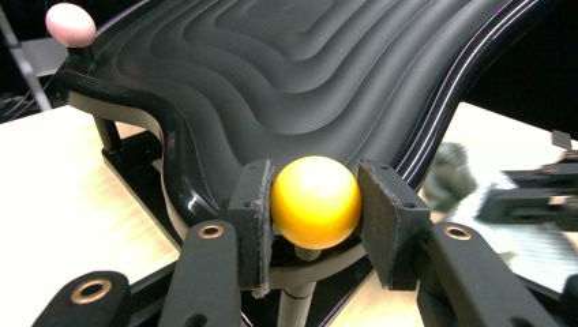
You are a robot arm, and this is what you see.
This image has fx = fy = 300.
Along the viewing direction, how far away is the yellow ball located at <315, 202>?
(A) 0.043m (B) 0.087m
B
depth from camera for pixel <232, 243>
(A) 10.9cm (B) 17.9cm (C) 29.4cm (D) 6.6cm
D
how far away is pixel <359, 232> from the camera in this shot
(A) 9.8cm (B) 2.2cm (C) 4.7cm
A
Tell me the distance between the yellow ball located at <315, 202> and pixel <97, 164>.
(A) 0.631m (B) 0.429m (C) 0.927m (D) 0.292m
D
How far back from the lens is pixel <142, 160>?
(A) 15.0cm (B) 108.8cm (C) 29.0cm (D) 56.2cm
C
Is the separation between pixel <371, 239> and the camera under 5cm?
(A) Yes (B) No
B
